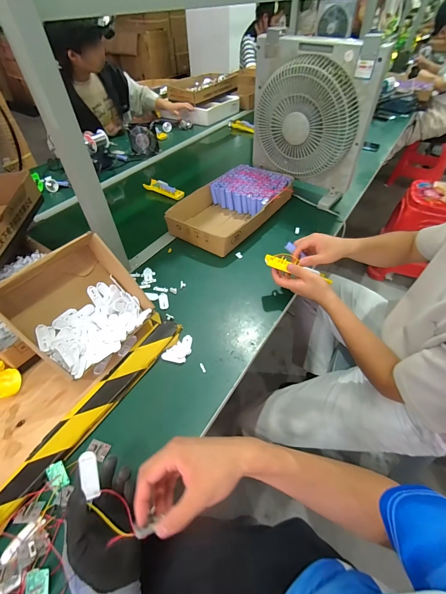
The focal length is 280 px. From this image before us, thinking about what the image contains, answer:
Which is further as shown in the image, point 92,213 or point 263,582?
point 92,213

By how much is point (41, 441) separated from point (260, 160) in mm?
1053

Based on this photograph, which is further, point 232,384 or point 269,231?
point 269,231

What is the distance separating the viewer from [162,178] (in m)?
1.403

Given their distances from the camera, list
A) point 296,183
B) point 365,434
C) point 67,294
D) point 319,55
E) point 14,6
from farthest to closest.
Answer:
point 296,183
point 319,55
point 365,434
point 67,294
point 14,6

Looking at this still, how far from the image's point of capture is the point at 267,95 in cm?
86.7

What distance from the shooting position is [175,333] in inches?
23.87

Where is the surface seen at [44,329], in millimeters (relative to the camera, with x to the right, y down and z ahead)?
(-329, 60, 523)

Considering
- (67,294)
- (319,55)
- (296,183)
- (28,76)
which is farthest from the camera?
(296,183)

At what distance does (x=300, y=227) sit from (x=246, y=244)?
0.212m

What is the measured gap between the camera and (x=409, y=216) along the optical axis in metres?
1.508

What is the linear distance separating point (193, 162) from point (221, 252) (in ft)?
3.549

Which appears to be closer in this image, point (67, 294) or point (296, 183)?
point (67, 294)

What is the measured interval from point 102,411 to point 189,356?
182 mm

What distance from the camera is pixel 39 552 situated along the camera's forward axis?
37.4 cm

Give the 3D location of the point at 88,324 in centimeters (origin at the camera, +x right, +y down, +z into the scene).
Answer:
(-26.4, 5.4, 55.6)

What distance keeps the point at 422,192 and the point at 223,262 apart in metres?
1.346

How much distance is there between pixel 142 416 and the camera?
0.496 m

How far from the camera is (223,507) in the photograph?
0.958 meters

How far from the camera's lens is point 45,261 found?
20.73 inches

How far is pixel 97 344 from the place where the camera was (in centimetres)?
54.2

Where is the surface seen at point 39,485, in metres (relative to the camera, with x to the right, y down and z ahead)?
(-0.272, 0.280, 0.422)

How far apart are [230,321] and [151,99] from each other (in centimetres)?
159.4
